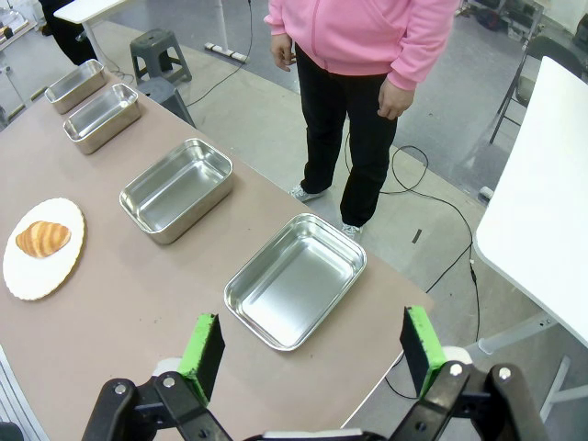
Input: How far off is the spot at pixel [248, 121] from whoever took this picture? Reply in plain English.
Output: It's 1.99 meters away.
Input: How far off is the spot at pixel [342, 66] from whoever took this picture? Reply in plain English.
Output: It's 0.79 meters away.
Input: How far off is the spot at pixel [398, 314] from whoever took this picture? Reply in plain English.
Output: It's 0.46 meters away.
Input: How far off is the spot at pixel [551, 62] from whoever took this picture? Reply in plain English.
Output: It's 0.94 meters away.
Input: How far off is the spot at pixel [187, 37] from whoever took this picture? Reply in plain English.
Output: It's 2.60 meters away.
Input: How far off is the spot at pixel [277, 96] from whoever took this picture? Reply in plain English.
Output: It's 2.11 meters away.
